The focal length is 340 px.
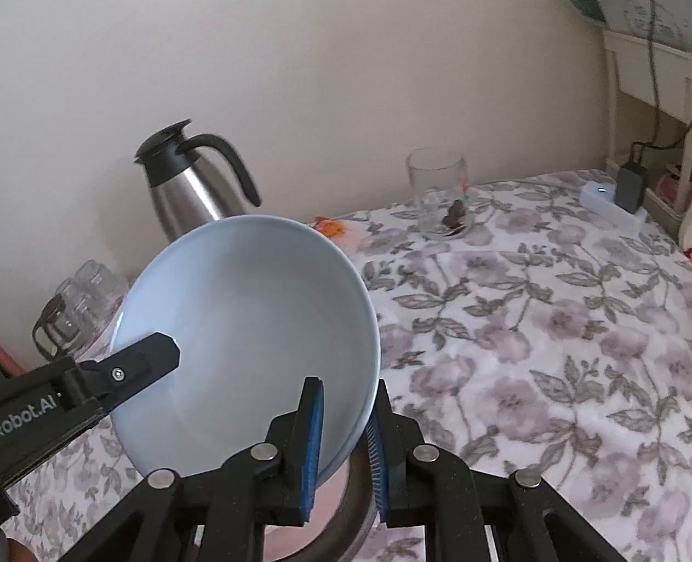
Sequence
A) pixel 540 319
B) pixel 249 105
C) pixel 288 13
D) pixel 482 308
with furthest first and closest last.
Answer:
1. pixel 249 105
2. pixel 288 13
3. pixel 482 308
4. pixel 540 319

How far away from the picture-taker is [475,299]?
0.375m

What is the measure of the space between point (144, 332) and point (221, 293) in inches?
1.65

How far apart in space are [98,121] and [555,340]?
0.808 metres

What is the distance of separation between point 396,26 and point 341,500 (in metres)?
0.600

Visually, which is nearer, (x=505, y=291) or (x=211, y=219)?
(x=505, y=291)

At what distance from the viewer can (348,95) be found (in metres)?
0.489

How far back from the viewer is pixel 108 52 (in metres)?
0.386

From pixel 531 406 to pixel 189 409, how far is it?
28.3 centimetres

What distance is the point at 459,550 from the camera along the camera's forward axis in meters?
0.044

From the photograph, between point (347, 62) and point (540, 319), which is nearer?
point (540, 319)

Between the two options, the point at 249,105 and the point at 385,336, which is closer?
the point at 385,336

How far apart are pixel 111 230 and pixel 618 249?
945mm

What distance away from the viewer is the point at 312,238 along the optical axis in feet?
0.431

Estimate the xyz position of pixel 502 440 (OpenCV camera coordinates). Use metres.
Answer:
(0.141, 0.141, 0.254)

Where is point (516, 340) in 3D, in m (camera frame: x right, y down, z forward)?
(0.181, 0.061, 0.321)

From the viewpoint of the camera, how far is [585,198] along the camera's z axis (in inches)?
16.70

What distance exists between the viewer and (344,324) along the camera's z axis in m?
0.128

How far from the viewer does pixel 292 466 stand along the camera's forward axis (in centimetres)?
7.2

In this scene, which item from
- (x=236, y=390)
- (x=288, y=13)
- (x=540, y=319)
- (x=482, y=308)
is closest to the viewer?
(x=236, y=390)

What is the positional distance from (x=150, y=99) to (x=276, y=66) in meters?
0.236

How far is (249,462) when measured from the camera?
2.76 inches

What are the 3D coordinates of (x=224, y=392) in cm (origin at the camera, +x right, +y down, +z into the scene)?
(-5.8, 5.3, 14.7)
